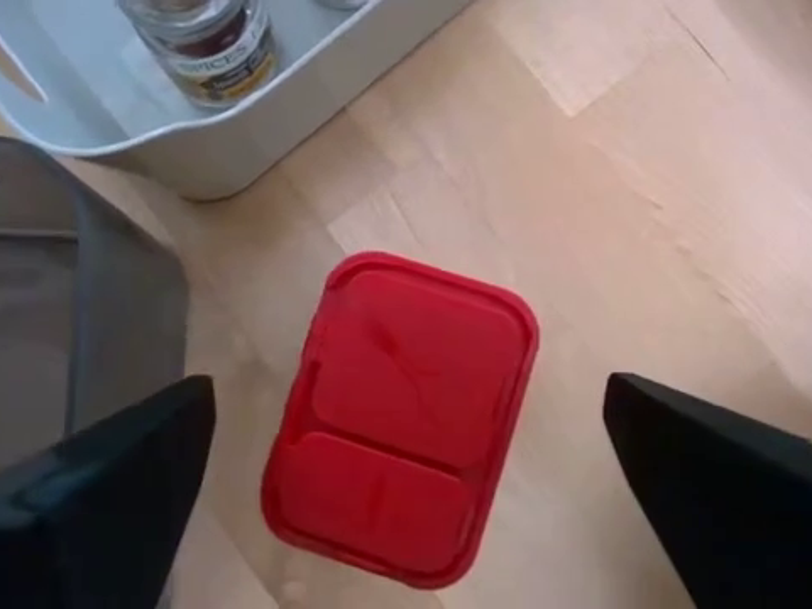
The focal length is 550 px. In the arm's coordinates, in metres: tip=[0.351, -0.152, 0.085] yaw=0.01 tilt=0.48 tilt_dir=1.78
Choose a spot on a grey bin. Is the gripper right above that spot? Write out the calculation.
Grey bin: at (5, 296)
Where the gripper would land: (411, 382)
Gap right in the picture ≈ -0.153 m
Gap up in the picture ≈ 0.032 m
Picture right, in the arm's axes = (cos(yaw), sin(yaw)) = (cos(0.01), sin(0.01)) = (1.000, 0.010)
Picture up, in the arm's axes = (-sin(yaw), cos(yaw)) = (-0.010, 1.000)
Move = gap right × picture right + gap up × picture up = -0.153 × (1.000, 0.010) + 0.032 × (-0.010, 1.000) = (-0.153, 0.030) m
Target = tip + move = (0.351, -0.152) + (-0.153, 0.030) = (0.198, -0.122) m
Distance to move = √((-0.153)² + 0.030²) = 0.156 m
Lined up (within 0.02 m)? 0.156 ≥ 0.02, so no
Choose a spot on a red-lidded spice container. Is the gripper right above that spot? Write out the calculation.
Red-lidded spice container: at (208, 36)
Where the gripper would land: (411, 382)
Gap right in the picture ≈ -0.057 m
Gap up in the picture ≈ 0.102 m
Picture right, in the arm's axes = (cos(yaw), sin(yaw)) = (cos(0.01), sin(0.01)) = (1.000, 0.010)
Picture up, in the arm's axes = (-sin(yaw), cos(yaw)) = (-0.010, 1.000)
Move = gap right × picture right + gap up × picture up = -0.057 × (1.000, 0.010) + 0.102 × (-0.010, 1.000) = (-0.058, 0.101) m
Target = tip + move = (0.351, -0.152) + (-0.058, 0.101) = (0.293, -0.051) m
Distance to move = √((-0.058)² + 0.101²) = 0.116 m
Lined up (within 0.02 m)? 0.116 ≥ 0.02, so no
